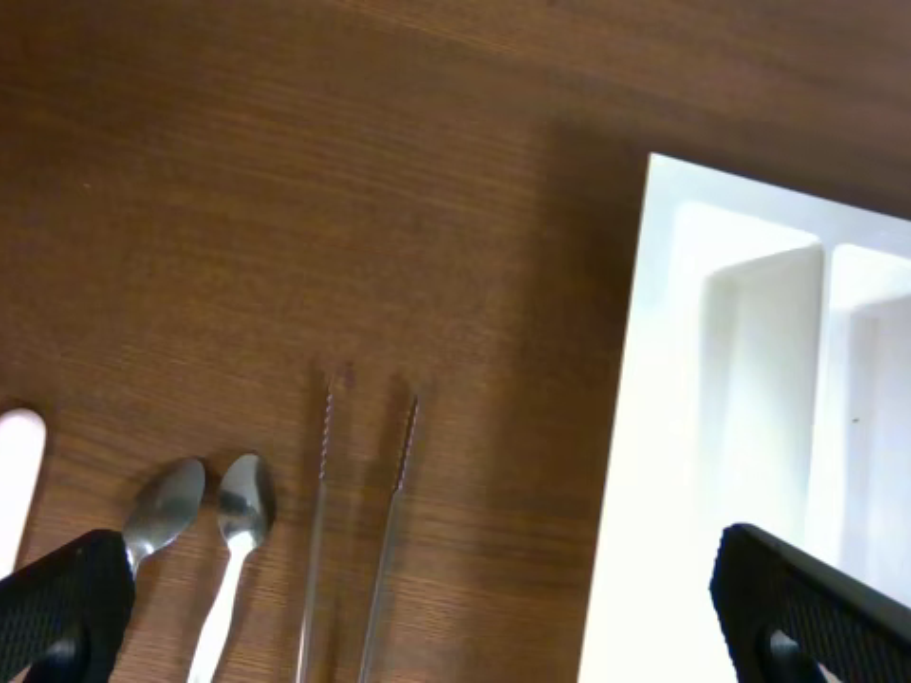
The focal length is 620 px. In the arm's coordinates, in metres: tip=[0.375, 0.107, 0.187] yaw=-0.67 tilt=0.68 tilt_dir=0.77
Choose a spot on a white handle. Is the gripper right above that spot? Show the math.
White handle: at (217, 627)
Going straight down, the gripper lands at: (378, 506)
Error right in the picture ≈ -0.069 m
Error up in the picture ≈ -0.051 m
Picture right, in the arm's axes = (cos(yaw), sin(yaw)) = (cos(-0.67), sin(-0.67)) = (0.784, -0.621)
Picture up, in the arm's axes = (-sin(yaw), cos(yaw)) = (0.621, 0.784)
Move = error right × picture right + error up × picture up = -0.069 × (0.784, -0.621) + (-0.051) × (0.621, 0.784) = (-0.086, 0.003) m
Goal = tip + move = (0.375, 0.107) + (-0.086, 0.003) = (0.289, 0.110) m
Distance to move = √((-0.086)² + 0.003²) = 0.086 m
Lined up (within 0.02 m)? 0.086 ≥ 0.02, so no
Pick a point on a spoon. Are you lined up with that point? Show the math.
Spoon: at (245, 492)
Going straight down, the gripper lands at: (378, 506)
Error right in the picture ≈ -0.060 m
Error up in the picture ≈ 0.007 m
Picture right, in the arm's axes = (cos(yaw), sin(yaw)) = (cos(-0.67), sin(-0.67)) = (0.784, -0.621)
Picture up, in the arm's axes = (-sin(yaw), cos(yaw)) = (0.621, 0.784)
Move = error right × picture right + error up × picture up = -0.060 × (0.784, -0.621) + 0.007 × (0.621, 0.784) = (-0.043, 0.043) m
Goal = tip + move = (0.375, 0.107) + (-0.043, 0.043) = (0.332, 0.150) m
Distance to move = √((-0.043)² + 0.043²) = 0.061 m
Lined up (within 0.02 m)? 0.061 ≥ 0.02, so no
